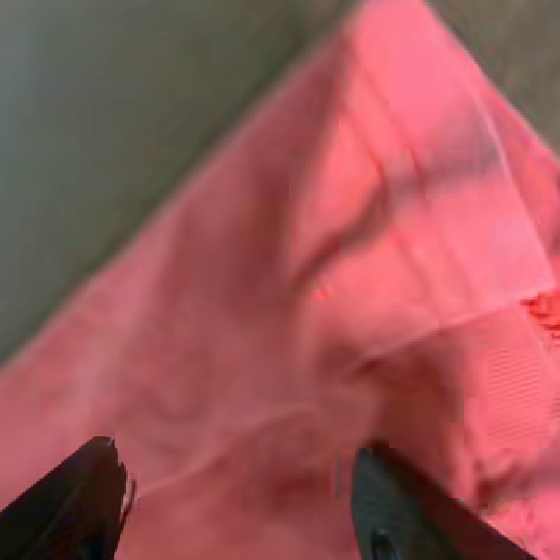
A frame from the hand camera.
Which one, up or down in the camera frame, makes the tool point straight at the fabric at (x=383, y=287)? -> Up.
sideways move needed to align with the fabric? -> Right: 1.1 inches.
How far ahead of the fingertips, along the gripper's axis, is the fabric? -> 0.7 inches.
